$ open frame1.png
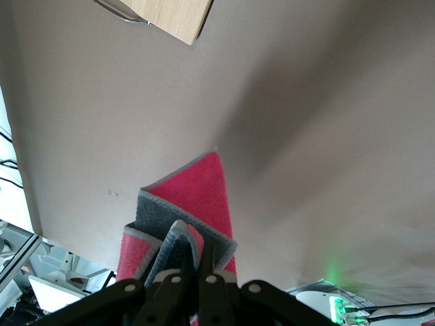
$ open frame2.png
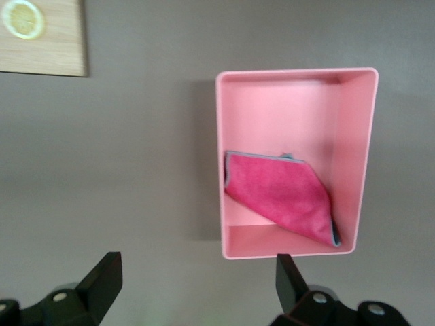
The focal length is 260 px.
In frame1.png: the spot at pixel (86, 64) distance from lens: 43.8 centimeters
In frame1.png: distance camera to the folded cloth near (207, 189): 19.5 centimeters
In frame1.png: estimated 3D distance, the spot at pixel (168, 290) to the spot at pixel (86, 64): 44.4 centimeters
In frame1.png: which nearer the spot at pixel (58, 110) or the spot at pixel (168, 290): the spot at pixel (168, 290)
